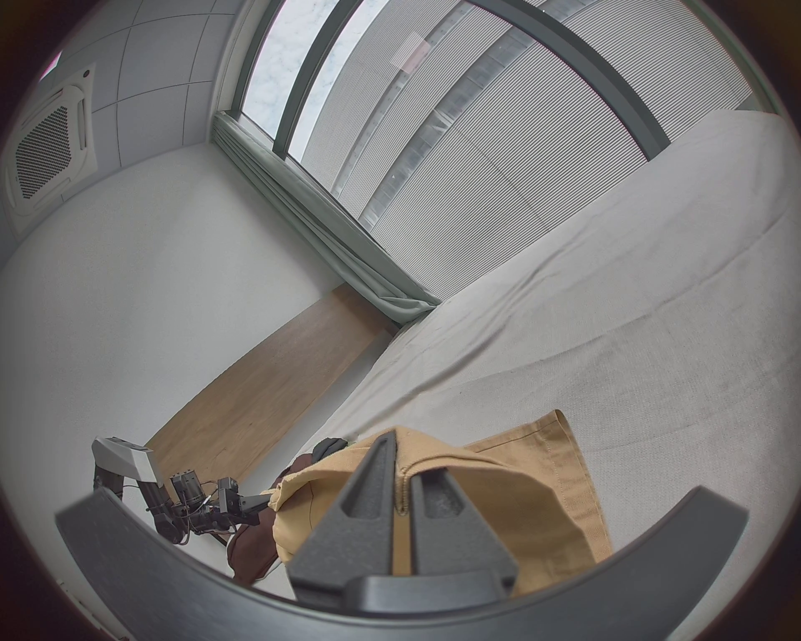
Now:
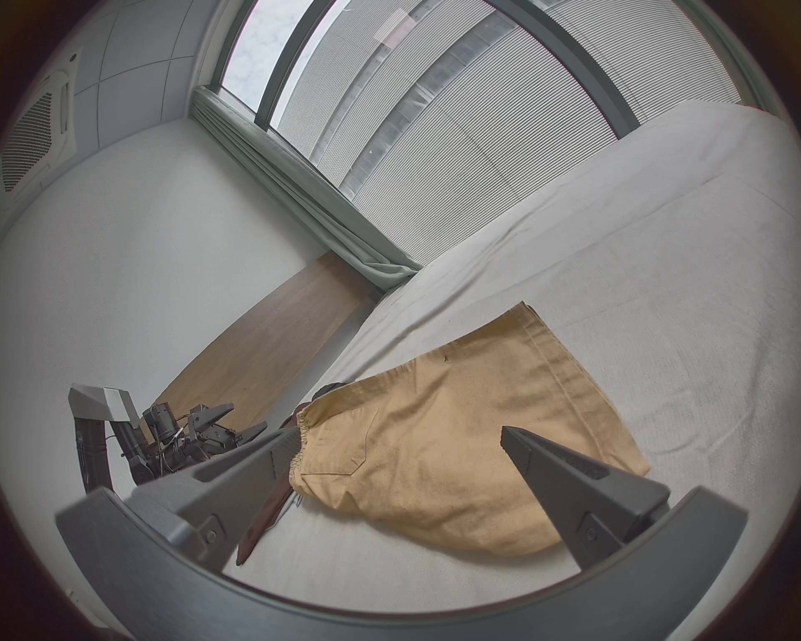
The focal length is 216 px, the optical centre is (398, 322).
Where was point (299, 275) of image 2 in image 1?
[314, 307]
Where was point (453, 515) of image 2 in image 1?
out of view
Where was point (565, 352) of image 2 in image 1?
[592, 500]
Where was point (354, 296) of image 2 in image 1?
[369, 330]
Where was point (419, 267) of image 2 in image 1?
[438, 302]
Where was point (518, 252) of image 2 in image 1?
[547, 307]
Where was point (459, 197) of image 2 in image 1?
[479, 228]
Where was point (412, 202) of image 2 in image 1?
[430, 234]
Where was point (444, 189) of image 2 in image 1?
[463, 220]
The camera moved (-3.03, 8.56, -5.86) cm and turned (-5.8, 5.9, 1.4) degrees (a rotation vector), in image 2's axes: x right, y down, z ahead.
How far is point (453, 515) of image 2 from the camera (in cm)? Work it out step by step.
In image 1: out of view, so can't triangulate
Estimated depth ≈ 12.6 cm
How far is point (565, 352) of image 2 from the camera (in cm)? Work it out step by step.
In image 1: (592, 500)
Lens distortion: too large to triangulate
Estimated depth ≈ 17.9 cm
